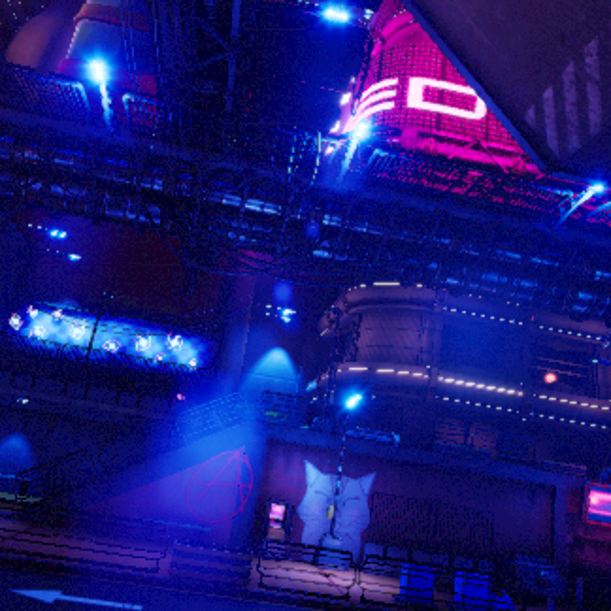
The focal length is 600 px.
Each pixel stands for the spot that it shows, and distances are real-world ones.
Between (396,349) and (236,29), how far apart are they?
20.7m

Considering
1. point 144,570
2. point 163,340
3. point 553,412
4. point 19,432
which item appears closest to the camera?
point 144,570

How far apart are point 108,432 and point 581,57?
27.5 m

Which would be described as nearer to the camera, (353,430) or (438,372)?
(353,430)

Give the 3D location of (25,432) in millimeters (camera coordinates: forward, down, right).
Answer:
(28598, 5795, -13063)

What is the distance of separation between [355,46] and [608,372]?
74.8ft

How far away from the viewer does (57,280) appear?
1468 inches

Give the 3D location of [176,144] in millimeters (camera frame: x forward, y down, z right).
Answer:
(18912, -5227, -4142)

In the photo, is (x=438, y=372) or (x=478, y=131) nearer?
(x=438, y=372)

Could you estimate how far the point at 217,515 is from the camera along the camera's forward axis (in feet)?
76.0

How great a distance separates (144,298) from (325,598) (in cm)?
2451

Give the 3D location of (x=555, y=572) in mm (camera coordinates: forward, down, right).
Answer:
(23366, 9751, 9246)

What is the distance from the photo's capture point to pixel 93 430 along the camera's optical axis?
95.5ft

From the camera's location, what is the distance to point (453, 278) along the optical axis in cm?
2204

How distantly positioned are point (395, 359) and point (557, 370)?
9.12m

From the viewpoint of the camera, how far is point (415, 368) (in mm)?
31213

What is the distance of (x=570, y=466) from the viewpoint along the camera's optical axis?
26.0m

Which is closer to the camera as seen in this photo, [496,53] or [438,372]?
[496,53]

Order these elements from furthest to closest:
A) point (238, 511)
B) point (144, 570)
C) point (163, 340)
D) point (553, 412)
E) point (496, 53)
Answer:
point (163, 340), point (553, 412), point (238, 511), point (144, 570), point (496, 53)

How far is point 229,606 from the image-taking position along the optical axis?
15.8m

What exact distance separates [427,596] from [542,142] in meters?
15.5

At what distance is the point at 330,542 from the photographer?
22.9 m

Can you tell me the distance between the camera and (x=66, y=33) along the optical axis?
168 ft
